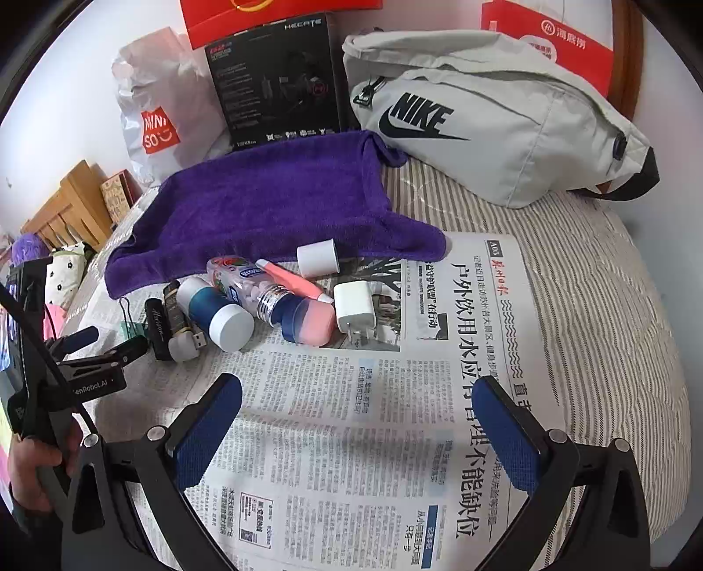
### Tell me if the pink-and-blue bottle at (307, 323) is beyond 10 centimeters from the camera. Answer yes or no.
yes

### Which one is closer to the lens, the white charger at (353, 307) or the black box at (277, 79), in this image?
Should be the white charger.

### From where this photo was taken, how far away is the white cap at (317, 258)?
Somewhere near 21.3 centimeters.

